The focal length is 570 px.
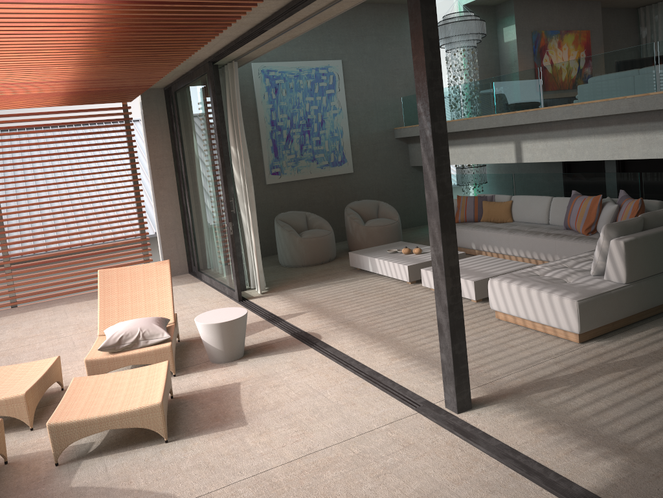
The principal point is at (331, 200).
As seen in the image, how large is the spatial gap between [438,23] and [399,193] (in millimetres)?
3385

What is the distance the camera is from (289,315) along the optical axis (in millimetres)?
6216

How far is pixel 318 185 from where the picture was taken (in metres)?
10.3

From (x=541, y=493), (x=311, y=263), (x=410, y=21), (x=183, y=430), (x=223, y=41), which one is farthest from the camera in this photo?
(x=311, y=263)

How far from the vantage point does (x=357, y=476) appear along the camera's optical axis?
3122 millimetres

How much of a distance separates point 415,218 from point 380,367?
6.96 metres

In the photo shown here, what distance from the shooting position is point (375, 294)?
264 inches

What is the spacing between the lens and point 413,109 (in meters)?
10.7

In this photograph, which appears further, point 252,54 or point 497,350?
point 252,54

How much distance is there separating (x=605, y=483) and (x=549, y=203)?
538 centimetres

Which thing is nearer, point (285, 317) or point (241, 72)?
point (285, 317)

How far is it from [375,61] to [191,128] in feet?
14.0

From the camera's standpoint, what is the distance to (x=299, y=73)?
9.99 metres

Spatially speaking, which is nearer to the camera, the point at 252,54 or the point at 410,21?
the point at 410,21

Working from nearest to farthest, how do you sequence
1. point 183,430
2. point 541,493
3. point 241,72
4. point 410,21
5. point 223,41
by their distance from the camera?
1. point 541,493
2. point 410,21
3. point 183,430
4. point 223,41
5. point 241,72

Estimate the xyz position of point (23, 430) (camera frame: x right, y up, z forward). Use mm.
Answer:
(-2227, -1661, 4138)

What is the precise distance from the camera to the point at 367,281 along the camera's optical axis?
733 centimetres

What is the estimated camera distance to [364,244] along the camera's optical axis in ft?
29.9

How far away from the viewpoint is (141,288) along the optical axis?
5639 mm

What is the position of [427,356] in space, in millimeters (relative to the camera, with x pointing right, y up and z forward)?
(774, -1263, 4636)

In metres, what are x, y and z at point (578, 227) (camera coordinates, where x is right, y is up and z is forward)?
(2.95, -0.31, 6.83)

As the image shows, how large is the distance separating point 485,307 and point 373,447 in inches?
107

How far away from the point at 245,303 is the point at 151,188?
10.2ft
